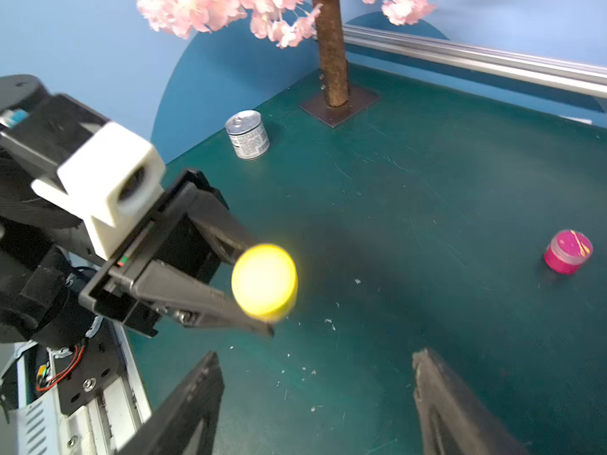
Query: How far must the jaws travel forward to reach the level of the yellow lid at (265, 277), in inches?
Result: ~2.1 in
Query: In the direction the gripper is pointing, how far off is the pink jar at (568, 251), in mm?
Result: ~203 mm
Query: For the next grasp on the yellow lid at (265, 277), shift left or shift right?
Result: left
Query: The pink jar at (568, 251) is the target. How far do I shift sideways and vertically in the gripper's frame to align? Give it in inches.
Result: 11.1 in to the right and 3.7 in down
